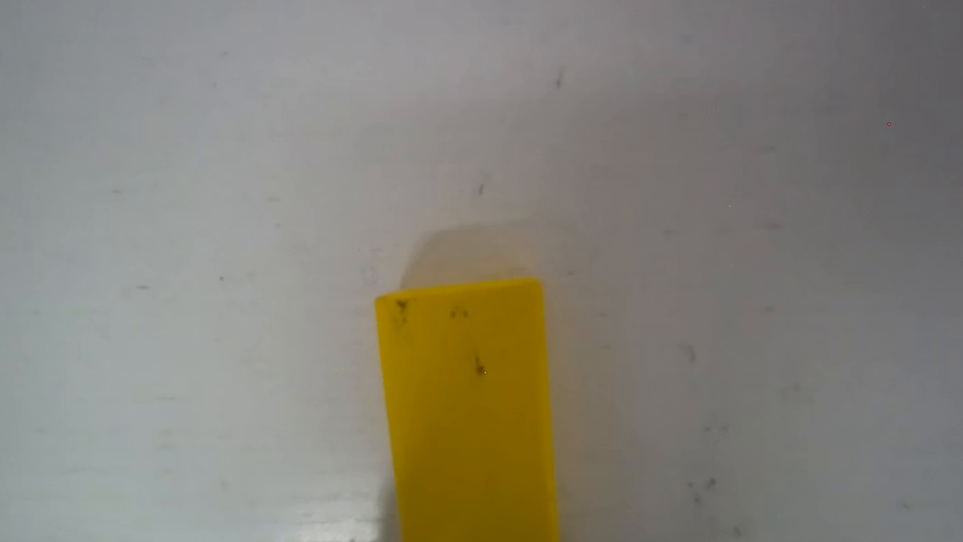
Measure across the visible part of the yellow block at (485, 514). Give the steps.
Physical size ≈ 2.7 cm
Edge pixels: (401, 521), (555, 509)
Size in pixels = sqrt((555 - 401)^2 + (521 - 509)^2) = 154 px
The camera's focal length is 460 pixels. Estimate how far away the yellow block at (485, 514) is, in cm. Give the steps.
Depth = focal length * physical size / size in pixels = 460 * 2.7 / 154 = 8.1 cm
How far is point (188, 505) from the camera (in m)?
0.107
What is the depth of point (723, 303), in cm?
8.7
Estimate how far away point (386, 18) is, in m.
0.084
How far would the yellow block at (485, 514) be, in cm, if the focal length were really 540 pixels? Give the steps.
Depth = focal length * physical size / size in pixels = 540 * 2.7 / 154 = 9.5 cm
